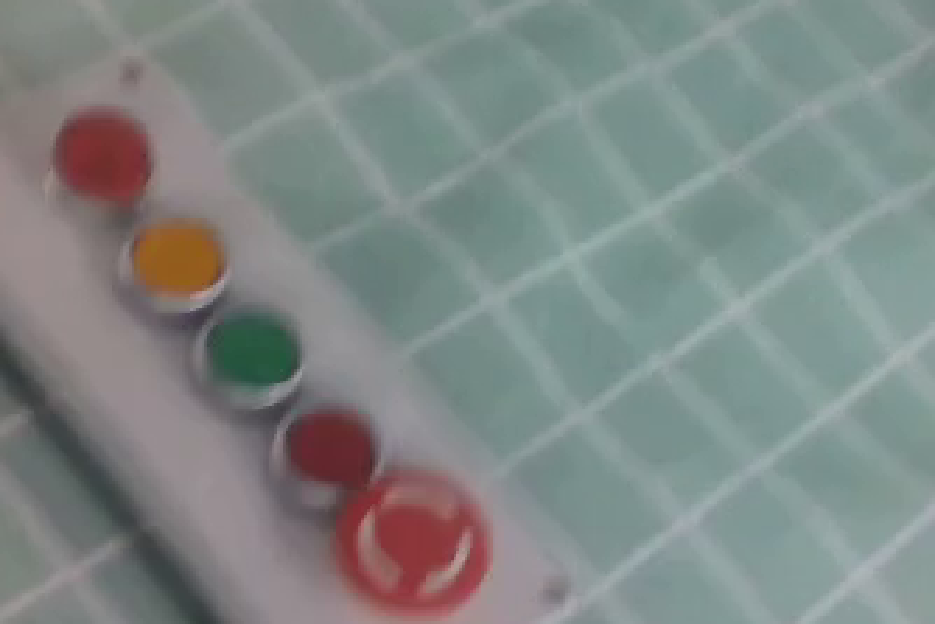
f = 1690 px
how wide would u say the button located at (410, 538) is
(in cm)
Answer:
4.0
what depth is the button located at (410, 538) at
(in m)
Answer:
0.443
